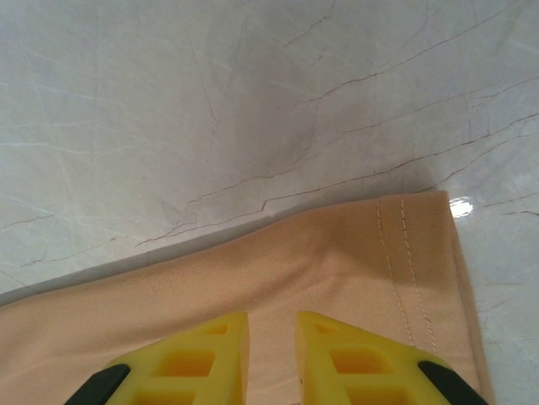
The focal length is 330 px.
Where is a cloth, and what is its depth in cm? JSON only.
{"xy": [376, 265], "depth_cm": 10.8}
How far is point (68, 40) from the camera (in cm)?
9.1
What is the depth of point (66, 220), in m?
0.118
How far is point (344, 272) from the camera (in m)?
0.112
